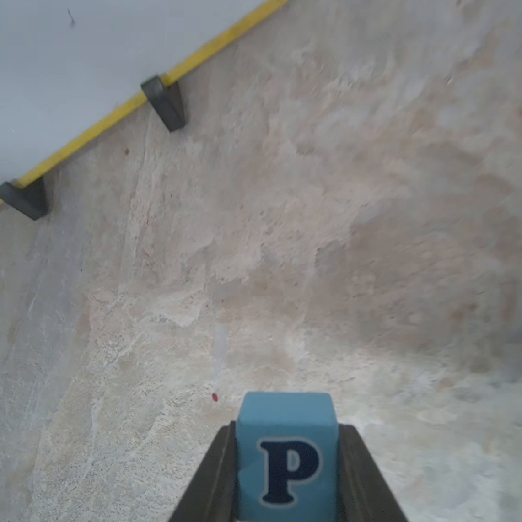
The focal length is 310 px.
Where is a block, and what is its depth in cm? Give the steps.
Location: (287, 423)
Edge pixels: (238, 457), (337, 457)
Size in pixels = 337 - 238 = 99 px
Actual size ~ 2.5 cm
Depth = focal length * actual size / size in pixels = 310 * 2.5 / 99 = 7.8 cm
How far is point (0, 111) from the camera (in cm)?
19.3
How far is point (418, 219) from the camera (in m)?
0.17
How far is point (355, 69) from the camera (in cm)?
18.7
